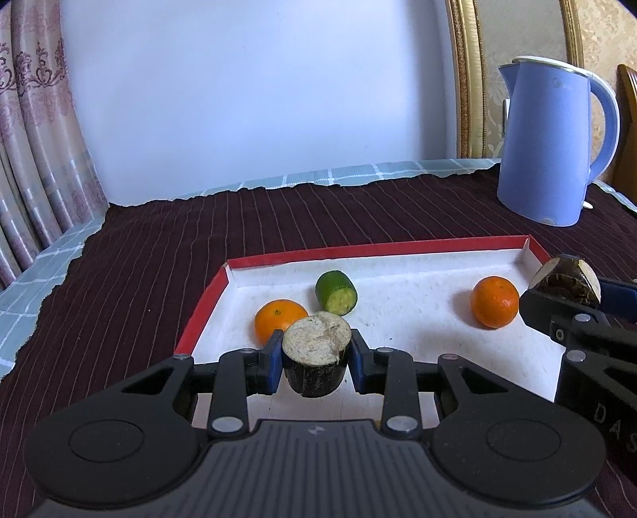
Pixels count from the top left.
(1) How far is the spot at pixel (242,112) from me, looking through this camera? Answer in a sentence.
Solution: The scene depth at the spot at pixel (242,112) is 72 centimeters.
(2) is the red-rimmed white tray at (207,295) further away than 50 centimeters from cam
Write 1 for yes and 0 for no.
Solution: 0
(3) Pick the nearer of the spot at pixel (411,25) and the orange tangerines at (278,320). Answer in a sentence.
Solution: Between the spot at pixel (411,25) and the orange tangerines at (278,320), the lens is nearest to the orange tangerines at (278,320).
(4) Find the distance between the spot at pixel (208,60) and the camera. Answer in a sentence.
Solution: The distance between the camera and the spot at pixel (208,60) comes out to 63 centimeters.
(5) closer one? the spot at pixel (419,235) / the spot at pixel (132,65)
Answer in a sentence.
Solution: Of the spot at pixel (419,235) and the spot at pixel (132,65), the lower depth value goes to the spot at pixel (419,235).
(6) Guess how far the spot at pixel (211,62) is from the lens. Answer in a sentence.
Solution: From the viewpoint of this photo, the spot at pixel (211,62) is 63 centimeters away.
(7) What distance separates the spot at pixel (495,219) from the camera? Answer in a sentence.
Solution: Relative to the camera, the spot at pixel (495,219) sits at a depth of 34 centimeters.
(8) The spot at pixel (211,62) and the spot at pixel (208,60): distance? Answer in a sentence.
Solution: The spot at pixel (211,62) and the spot at pixel (208,60) are 1 centimeter apart.
